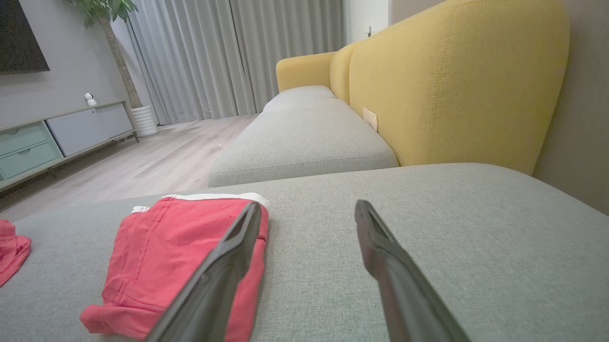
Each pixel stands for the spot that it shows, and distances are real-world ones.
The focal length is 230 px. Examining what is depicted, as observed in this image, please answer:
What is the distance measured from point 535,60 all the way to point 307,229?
583 millimetres

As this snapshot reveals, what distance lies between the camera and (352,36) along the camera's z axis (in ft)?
8.961

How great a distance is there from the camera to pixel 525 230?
254mm

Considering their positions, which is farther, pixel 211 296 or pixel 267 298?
pixel 267 298

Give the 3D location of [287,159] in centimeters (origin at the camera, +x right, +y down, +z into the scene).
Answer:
(-4.8, -8.4, 64.8)

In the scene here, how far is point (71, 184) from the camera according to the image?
1.748 meters

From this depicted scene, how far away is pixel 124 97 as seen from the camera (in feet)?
9.995

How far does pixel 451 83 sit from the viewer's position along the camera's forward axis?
48.1 cm

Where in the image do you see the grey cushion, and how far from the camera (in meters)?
(452, 228), 0.267 meters

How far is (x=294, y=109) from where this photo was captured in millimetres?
1224

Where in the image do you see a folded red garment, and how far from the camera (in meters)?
[157, 256], 0.218 meters

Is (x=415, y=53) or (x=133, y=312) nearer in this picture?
(x=133, y=312)

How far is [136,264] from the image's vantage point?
216 millimetres

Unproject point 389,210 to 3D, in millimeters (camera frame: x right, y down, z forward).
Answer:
(112, 27, 309)

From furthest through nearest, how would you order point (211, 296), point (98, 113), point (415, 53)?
1. point (98, 113)
2. point (415, 53)
3. point (211, 296)

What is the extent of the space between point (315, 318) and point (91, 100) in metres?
3.535

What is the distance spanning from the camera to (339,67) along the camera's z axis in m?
1.751

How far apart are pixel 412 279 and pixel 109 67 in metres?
4.031

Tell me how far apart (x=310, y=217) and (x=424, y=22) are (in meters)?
0.553
